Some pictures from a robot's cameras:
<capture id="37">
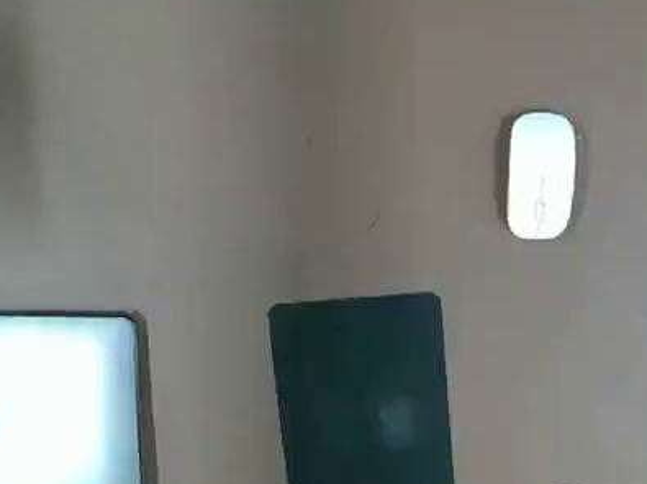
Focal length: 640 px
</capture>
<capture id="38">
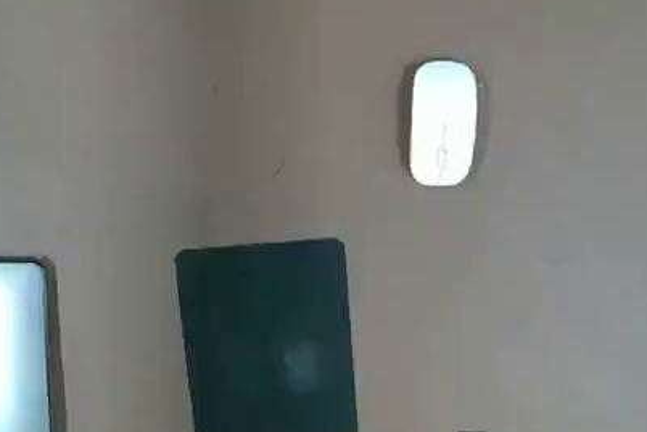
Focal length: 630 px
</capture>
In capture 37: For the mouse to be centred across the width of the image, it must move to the left.
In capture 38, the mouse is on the right.
